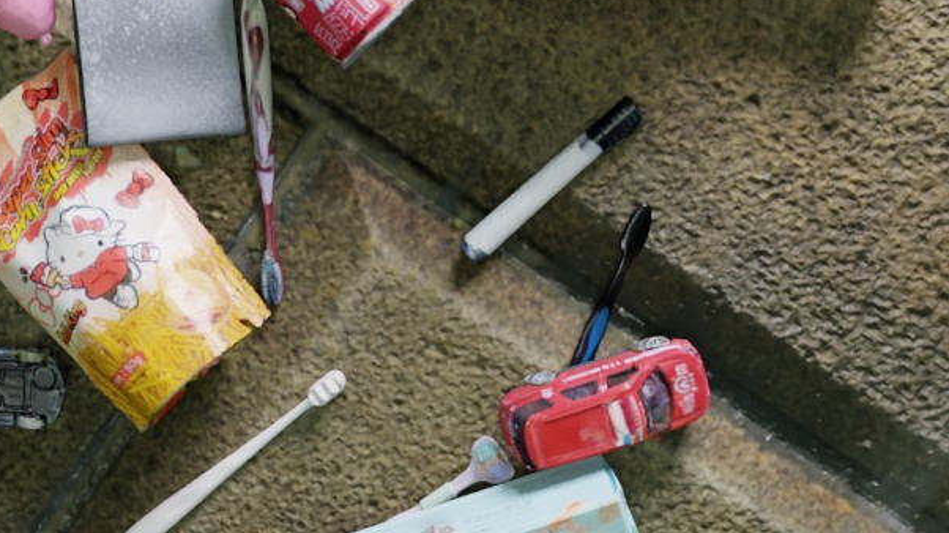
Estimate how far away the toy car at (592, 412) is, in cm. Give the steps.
Endpoints: (500, 434), (705, 370)
Actual size ≈ 12.2 cm
Apparent size = √((705 − 500)² + (434 − 370)²) = 215 px
Focal length ≈ 1450 px
Depth = focal length × actual size / apparent size = 1450 × 12.2 / 215 = 82.3 cm
